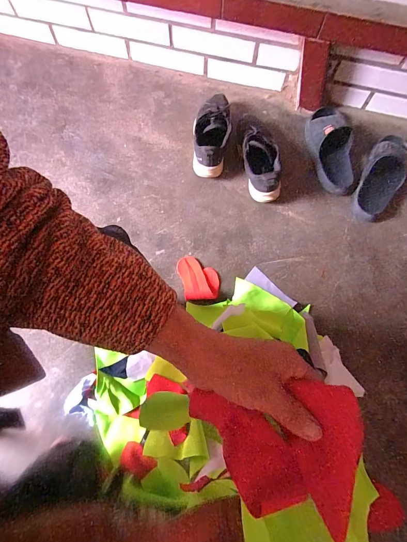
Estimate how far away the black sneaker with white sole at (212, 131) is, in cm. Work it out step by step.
Opposite edges: (215, 94), (213, 178)
Actual span parallel to the image plane ≈ 23.6 cm
Span in pixels = √((215 − 213)² + (178 − 94)²) = 84 px
Focal length ≈ 290 px
Distance = focal length × actual span ÷ span in pixels = 290 × 23.6 ÷ 84 = 81.5 cm
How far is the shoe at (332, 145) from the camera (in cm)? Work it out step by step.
Opposite edges: (329, 107), (329, 193)
Actual span parallel to the image plane ≈ 24.4 cm
Span in pixels = 193 − 107 = 86 px
Distance = focal length × actual span ÷ span in pixels = 290 × 24.4 ÷ 86 = 82.3 cm
